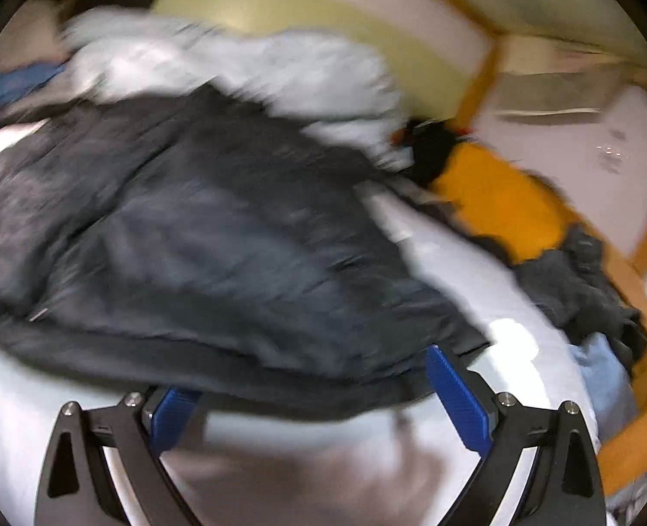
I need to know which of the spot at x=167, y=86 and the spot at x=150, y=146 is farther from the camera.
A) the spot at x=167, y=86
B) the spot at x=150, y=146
A

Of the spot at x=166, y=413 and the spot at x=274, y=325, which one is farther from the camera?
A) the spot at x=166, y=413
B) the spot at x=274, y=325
B

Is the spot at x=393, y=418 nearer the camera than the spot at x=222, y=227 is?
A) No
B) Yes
B

